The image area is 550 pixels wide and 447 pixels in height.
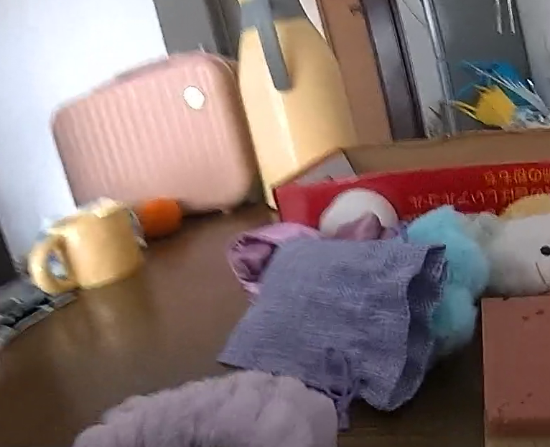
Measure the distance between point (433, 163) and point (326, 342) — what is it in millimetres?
434

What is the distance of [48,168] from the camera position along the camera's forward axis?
334.4cm

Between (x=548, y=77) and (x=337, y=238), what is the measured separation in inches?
102.88

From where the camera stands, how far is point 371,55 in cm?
501.9

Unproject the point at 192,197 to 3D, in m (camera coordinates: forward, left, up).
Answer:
(0.791, 0.121, 0.041)

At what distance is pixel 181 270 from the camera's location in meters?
0.559

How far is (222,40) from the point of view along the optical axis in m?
3.940

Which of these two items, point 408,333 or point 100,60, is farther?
point 100,60

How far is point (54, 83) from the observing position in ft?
10.355

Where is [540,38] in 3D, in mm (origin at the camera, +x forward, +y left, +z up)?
(2436, -1358, 1037)

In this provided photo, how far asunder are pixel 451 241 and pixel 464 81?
3.004 metres

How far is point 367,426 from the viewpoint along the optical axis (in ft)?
0.748

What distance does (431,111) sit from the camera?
450.7cm

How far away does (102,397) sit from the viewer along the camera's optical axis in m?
0.318

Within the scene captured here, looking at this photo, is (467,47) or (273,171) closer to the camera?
(273,171)

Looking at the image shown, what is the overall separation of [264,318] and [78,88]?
10.506 ft

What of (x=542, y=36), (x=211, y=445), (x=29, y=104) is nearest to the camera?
(x=211, y=445)

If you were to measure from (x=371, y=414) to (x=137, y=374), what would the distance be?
0.175 meters

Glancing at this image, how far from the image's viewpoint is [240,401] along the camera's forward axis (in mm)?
156

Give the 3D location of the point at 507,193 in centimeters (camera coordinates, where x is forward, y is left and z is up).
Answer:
(39.7, -18.3, 3.1)

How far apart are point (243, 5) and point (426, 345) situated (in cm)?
58.7

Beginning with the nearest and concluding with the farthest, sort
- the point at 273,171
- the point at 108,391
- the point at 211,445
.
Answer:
1. the point at 211,445
2. the point at 108,391
3. the point at 273,171

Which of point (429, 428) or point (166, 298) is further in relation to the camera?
point (166, 298)
